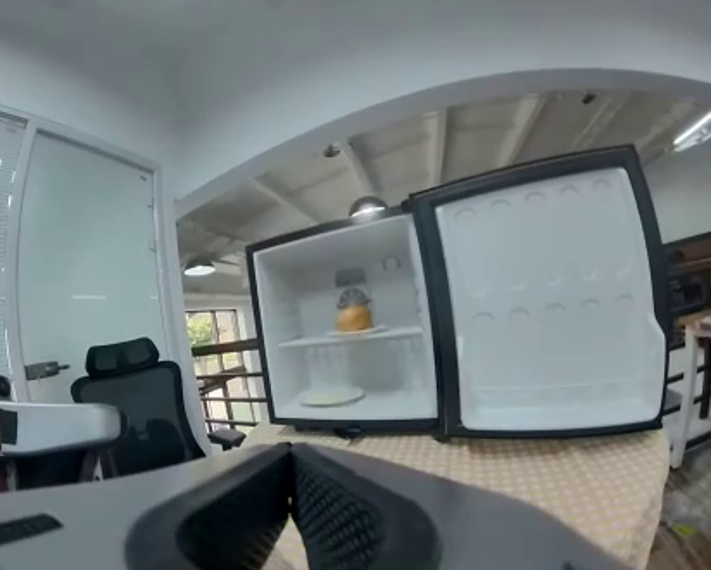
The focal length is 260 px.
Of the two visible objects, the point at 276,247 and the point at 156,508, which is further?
the point at 276,247

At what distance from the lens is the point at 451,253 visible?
45.0 cm

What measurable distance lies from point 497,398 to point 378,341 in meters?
0.38

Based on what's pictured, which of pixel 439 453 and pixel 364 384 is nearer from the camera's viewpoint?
pixel 439 453

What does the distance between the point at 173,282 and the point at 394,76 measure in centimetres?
186.6

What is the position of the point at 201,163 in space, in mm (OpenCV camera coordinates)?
(-1106, -949, 1652)

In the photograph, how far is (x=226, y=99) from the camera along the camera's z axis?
160.2cm

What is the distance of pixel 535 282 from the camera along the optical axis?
1.297 ft

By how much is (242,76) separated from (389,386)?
2225mm

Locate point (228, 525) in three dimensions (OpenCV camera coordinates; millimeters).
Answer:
(-34, 72, 52)

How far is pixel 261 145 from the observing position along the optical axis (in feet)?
5.07

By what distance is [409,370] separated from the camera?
0.71 m

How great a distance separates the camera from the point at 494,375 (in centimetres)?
41.4

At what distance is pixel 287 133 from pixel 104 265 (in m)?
1.35

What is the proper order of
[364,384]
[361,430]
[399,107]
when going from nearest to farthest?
[361,430], [364,384], [399,107]

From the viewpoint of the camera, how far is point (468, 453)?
1.381 ft

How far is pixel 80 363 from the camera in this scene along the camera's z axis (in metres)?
0.78

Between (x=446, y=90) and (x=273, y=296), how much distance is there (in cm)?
150.3

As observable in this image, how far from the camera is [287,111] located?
1499 mm

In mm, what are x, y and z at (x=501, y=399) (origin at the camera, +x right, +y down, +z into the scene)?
(252, 184, 404)

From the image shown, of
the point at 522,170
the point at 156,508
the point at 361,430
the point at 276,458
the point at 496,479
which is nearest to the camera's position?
the point at 156,508

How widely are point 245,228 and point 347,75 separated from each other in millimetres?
2445

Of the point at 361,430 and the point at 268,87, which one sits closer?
the point at 361,430
